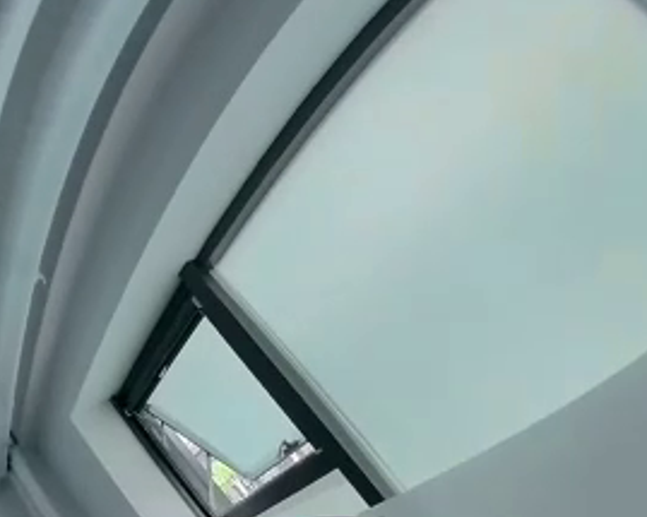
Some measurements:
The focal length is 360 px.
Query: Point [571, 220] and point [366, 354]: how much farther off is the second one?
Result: Around 22.1 cm deeper.
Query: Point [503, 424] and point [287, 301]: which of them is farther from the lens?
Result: It's point [287, 301].
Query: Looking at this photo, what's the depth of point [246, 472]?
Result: Approximately 163.1 cm.
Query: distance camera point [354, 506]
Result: About 115.2 cm from the camera.
